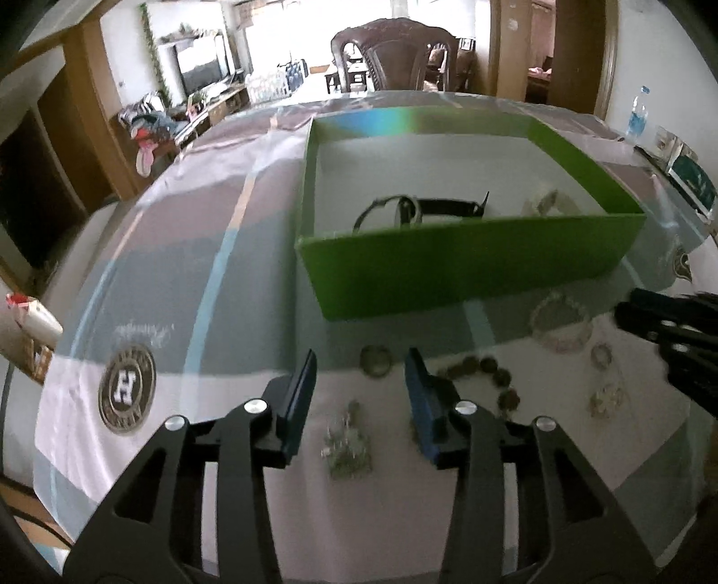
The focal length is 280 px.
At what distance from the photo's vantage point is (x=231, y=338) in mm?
181

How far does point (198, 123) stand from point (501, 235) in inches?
140.33

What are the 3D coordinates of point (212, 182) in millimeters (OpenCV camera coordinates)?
(-214, -149, 341)

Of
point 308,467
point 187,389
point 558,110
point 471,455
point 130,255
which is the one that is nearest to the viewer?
point 471,455

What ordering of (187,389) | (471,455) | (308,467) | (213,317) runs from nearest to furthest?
(471,455), (308,467), (187,389), (213,317)

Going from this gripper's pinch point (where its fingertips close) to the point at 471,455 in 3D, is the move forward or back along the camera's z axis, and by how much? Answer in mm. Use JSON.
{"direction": "back", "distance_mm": 75}

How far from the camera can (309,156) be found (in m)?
0.205

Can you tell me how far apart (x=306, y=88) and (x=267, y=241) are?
494.6cm

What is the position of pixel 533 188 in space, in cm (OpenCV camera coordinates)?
(18.3, -10.1, 23.5)

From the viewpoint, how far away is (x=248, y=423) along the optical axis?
0.221 feet

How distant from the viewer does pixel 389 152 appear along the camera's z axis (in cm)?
27.8

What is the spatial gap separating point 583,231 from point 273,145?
1.379 ft

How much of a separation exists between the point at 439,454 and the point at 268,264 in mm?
198

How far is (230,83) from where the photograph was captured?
11.535ft

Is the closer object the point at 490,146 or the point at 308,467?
the point at 308,467

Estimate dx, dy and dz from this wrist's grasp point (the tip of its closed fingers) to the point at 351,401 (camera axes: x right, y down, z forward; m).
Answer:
(-0.004, 0.033, 0.020)

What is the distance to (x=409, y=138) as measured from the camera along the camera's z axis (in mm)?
277

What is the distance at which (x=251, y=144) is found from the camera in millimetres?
406

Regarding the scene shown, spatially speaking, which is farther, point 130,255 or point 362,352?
point 130,255

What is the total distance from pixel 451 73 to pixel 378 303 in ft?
3.334

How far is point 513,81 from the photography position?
58.31 inches

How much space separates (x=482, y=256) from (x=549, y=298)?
0.088 m

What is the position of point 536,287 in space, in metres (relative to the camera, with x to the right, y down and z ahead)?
(0.137, 0.002, 0.182)

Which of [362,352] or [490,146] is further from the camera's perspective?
[490,146]

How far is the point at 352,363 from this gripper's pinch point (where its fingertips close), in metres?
0.038

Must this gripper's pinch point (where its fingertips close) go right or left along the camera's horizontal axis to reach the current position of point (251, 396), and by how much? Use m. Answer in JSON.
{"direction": "left", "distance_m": 0.067}

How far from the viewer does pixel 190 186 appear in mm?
347
